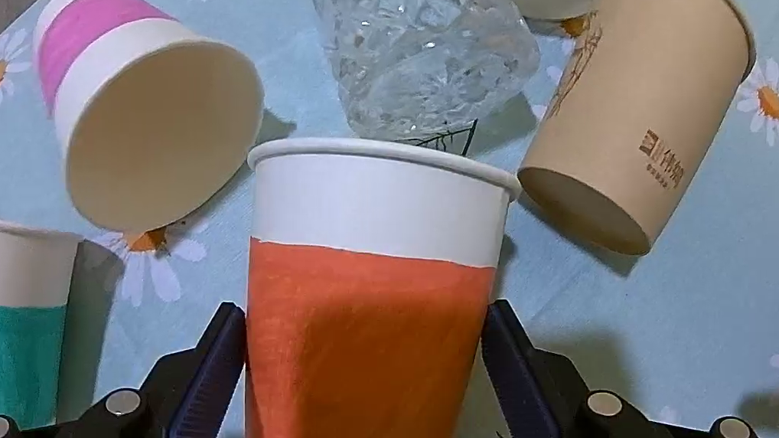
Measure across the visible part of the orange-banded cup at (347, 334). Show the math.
Real span ≈ 5.4 cm
Edge pixels: (247, 334), (478, 336)
Apparent span = sqrt((478 - 247)^2 + (336 - 334)^2) = 231 px
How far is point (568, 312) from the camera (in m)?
0.155
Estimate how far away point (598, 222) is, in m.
0.136
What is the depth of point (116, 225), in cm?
14.6
